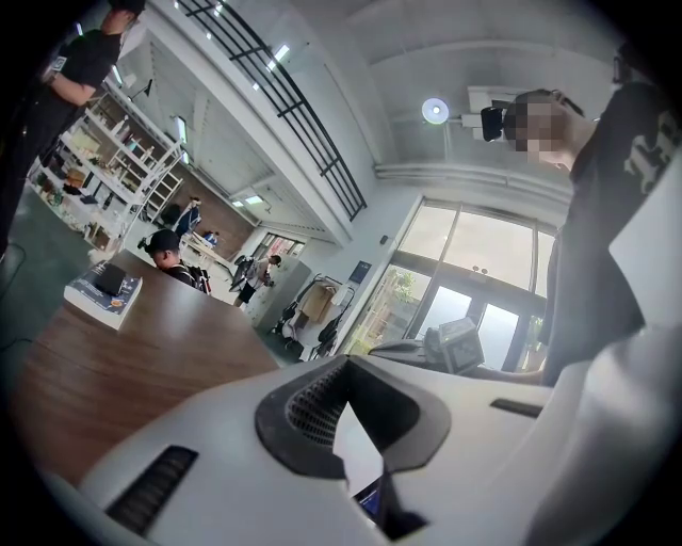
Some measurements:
the spot at pixel (x=315, y=282) depth - 9.3 ft
the spot at pixel (x=343, y=254) observed depth - 11.4 ft
camera range to the spot at pixel (x=468, y=267) - 7.9 ft
the spot at pixel (x=328, y=133) depth value - 8.5 ft
which nearer the spot at pixel (x=351, y=162) or the spot at pixel (x=210, y=206) - the spot at pixel (x=351, y=162)
the spot at pixel (x=468, y=267) ↔ the spot at pixel (x=315, y=282) distance - 8.9 ft
camera depth of the spot at pixel (x=238, y=164) - 10.0 ft
